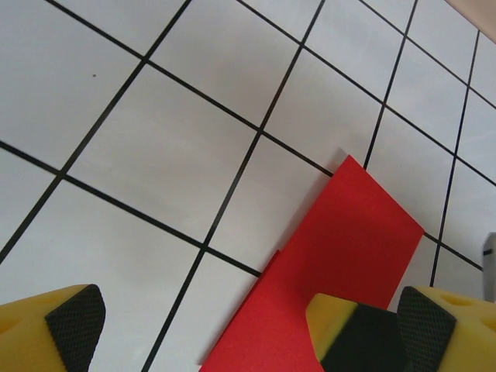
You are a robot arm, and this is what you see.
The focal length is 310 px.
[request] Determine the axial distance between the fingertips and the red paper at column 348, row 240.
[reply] about 13.4 cm
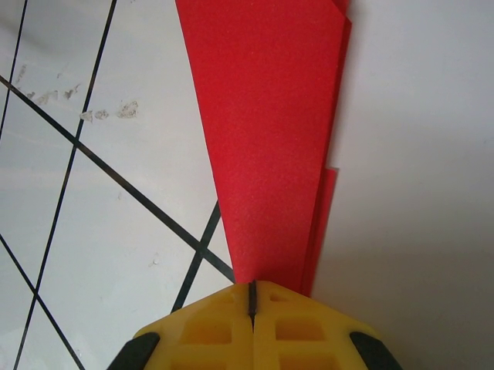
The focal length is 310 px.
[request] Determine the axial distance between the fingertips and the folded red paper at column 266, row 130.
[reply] about 2.4 cm
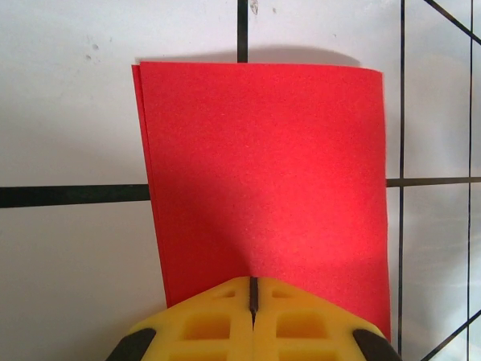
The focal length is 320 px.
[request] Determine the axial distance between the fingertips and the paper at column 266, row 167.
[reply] about 1.5 cm
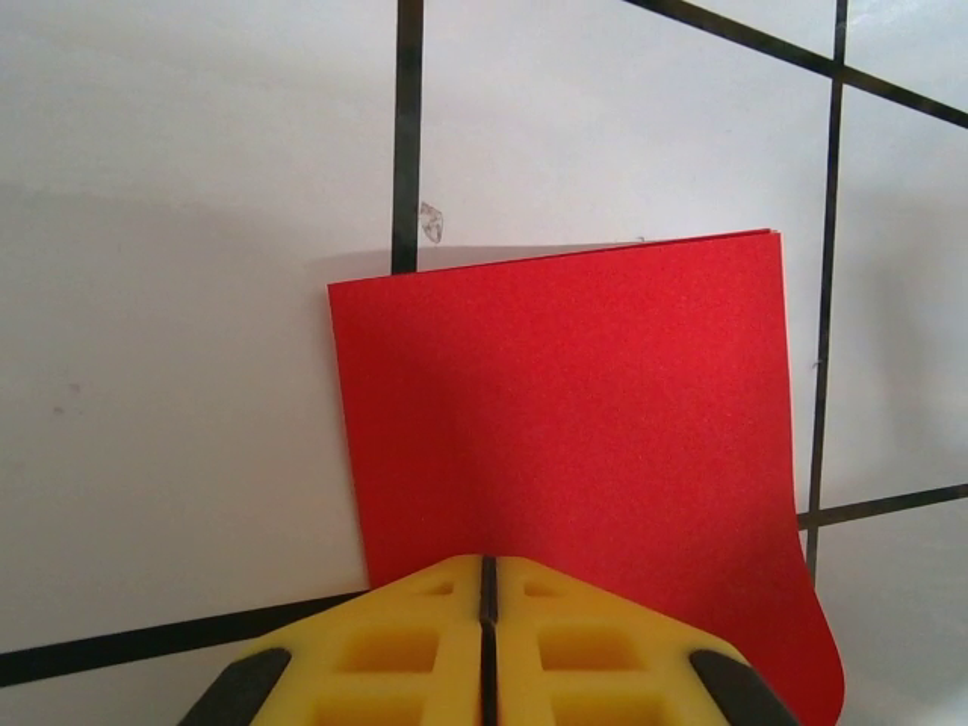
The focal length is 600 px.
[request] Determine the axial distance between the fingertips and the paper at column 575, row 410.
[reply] about 1.9 cm
